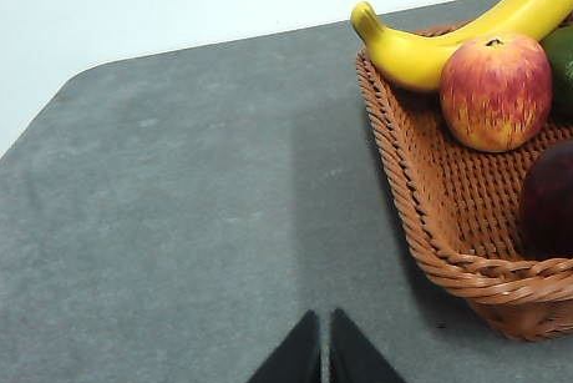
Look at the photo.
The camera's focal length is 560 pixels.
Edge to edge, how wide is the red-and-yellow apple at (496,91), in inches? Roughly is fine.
3 in
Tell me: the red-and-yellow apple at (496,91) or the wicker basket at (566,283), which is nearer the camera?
the wicker basket
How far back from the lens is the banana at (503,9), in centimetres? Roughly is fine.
41 cm
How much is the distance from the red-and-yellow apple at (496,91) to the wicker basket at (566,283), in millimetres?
165 mm
